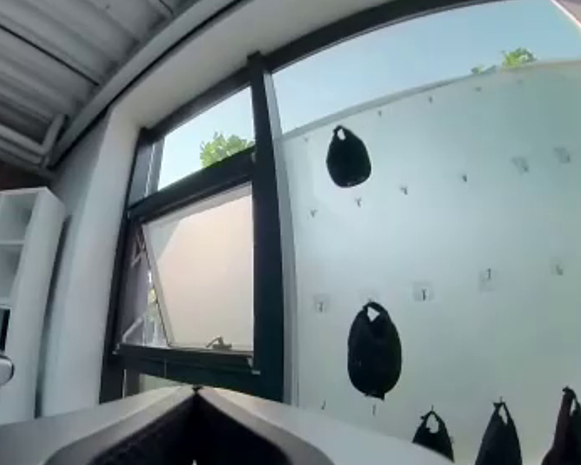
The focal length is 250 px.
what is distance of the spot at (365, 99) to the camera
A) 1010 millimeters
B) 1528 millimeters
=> A) 1010 millimeters
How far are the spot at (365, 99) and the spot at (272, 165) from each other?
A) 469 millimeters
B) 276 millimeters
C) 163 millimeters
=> A) 469 millimeters
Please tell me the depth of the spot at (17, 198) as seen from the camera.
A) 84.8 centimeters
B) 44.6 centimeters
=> A) 84.8 centimeters
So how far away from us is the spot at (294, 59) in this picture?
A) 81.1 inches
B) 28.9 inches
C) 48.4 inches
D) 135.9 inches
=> C) 48.4 inches
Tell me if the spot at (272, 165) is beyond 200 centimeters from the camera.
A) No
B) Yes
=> A) No
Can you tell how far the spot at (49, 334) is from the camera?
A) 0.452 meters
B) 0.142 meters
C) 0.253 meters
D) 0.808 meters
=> D) 0.808 meters
